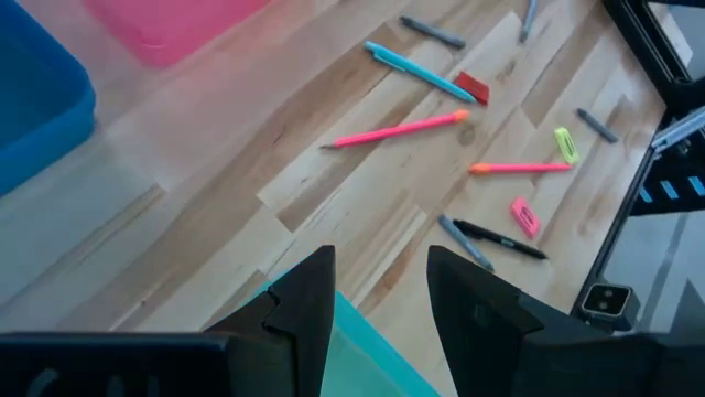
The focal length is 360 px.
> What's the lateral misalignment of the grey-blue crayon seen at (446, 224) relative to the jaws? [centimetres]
8.4 cm to the right
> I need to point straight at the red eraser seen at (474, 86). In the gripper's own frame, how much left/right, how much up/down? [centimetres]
12.9 cm to the right and 4.0 cm up
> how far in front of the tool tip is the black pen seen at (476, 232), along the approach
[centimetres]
25.5 cm
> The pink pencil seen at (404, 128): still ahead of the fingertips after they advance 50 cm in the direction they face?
no
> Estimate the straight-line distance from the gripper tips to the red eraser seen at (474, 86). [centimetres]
36.9 cm
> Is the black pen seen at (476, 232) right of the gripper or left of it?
right
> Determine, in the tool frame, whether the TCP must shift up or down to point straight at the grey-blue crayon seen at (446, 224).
down
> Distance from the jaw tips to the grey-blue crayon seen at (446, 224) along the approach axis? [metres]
0.245 m
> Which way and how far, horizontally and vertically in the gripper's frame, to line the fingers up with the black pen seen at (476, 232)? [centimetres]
12.0 cm to the right and 10.7 cm down
